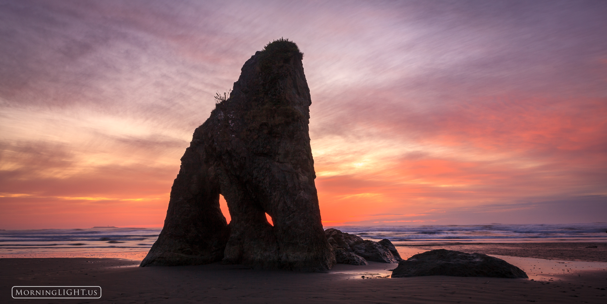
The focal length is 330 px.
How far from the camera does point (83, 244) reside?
93.4 ft

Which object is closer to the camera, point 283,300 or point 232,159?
point 283,300

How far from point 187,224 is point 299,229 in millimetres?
4732

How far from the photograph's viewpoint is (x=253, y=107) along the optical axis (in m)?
11.4

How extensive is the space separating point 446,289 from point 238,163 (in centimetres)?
726

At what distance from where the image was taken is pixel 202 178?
41.8ft

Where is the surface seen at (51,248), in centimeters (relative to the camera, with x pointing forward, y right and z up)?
(2320, -1777, -680)

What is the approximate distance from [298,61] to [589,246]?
21.7 metres

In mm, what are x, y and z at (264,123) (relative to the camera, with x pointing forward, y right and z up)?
(11008, -1293, 946)

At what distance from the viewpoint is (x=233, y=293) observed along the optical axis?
6.24m

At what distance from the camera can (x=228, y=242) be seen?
458 inches

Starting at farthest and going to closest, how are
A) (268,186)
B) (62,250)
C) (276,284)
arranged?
1. (62,250)
2. (268,186)
3. (276,284)

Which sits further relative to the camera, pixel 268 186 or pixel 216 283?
pixel 268 186

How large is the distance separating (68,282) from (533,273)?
1183 centimetres

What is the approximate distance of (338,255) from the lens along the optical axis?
462 inches

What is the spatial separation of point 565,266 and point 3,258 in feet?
73.2

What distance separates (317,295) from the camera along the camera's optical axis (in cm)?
588

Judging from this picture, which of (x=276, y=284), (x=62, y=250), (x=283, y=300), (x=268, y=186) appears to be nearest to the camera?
(x=283, y=300)

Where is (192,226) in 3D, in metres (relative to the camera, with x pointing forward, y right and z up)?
(12.30, -4.15, -2.78)

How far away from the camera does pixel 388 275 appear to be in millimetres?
8633

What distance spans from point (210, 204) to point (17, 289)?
6.52 metres

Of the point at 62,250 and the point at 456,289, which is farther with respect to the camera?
the point at 62,250

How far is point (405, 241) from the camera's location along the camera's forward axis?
30469 millimetres
